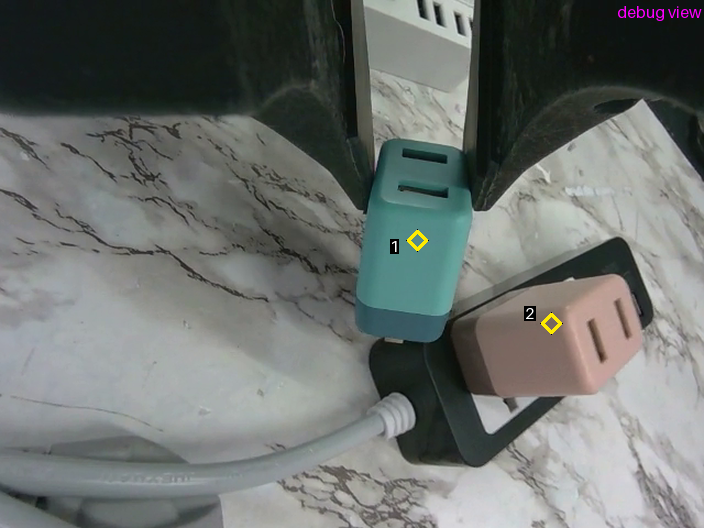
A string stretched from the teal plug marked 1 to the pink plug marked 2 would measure 4 centimetres.
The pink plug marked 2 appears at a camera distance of 13 centimetres.
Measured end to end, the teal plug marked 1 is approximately 5 centimetres.
